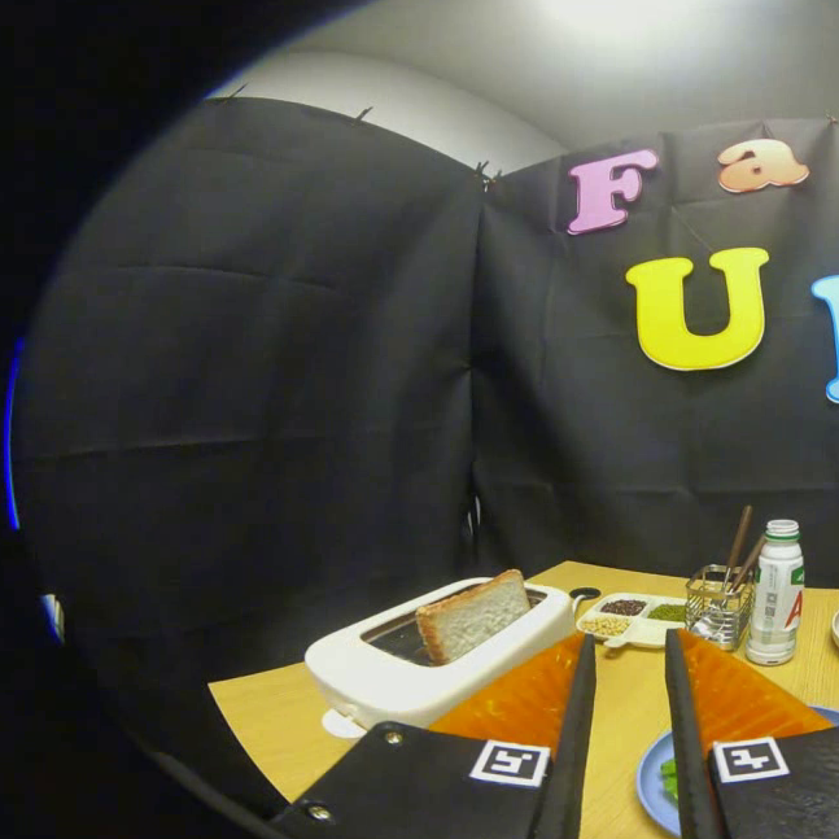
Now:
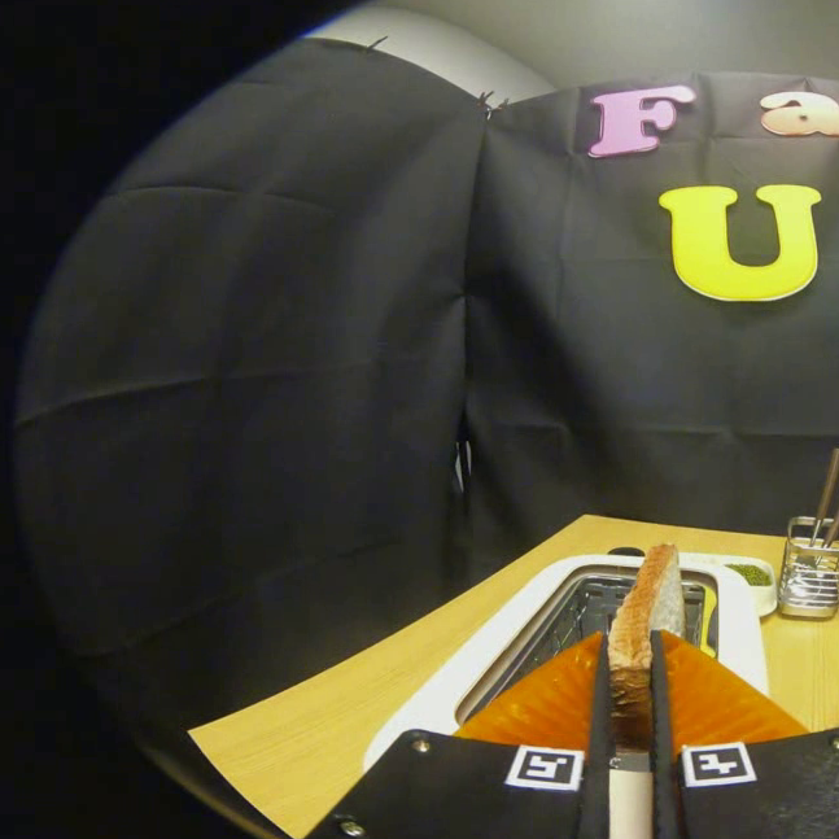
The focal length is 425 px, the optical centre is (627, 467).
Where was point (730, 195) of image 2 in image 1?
[686, 265]
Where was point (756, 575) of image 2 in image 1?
[679, 613]
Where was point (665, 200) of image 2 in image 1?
[631, 275]
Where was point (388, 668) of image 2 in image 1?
hidden
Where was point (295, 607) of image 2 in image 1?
[320, 624]
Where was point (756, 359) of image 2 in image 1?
[709, 423]
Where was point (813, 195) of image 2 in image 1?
[761, 255]
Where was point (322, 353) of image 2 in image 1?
[347, 422]
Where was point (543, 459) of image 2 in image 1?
[535, 512]
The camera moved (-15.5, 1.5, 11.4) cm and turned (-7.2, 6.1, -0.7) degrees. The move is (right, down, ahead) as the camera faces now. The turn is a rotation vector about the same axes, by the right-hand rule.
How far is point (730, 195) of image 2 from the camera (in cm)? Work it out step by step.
Same point in image 1: (686, 265)
Lens distortion: too large to triangulate
Estimated depth ≈ 67.8 cm
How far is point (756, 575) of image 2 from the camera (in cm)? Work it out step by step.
Same point in image 1: (679, 613)
Lens distortion: too large to triangulate
Estimated depth ≈ 50.4 cm
